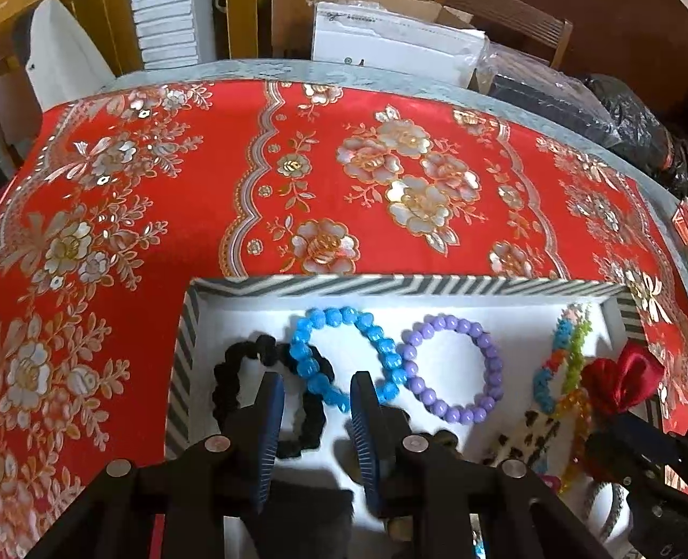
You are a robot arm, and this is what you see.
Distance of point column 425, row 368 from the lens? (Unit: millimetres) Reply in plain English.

Point column 425, row 368 is at a depth of 182 mm.

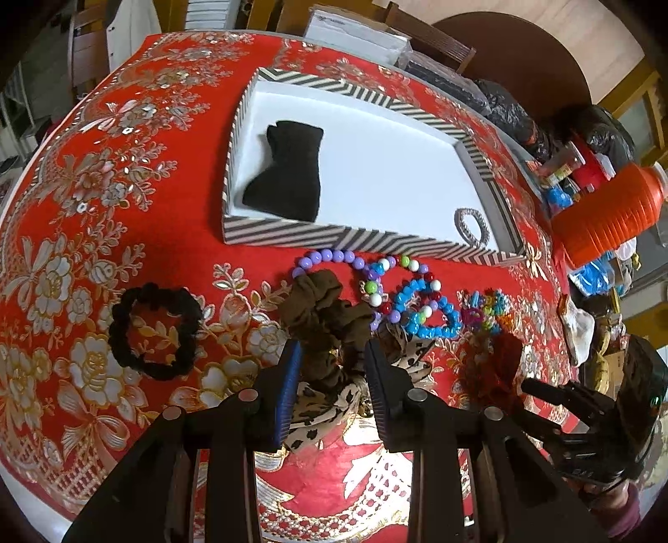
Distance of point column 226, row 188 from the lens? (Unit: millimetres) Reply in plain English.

Point column 226, row 188 is at a depth of 146 mm.

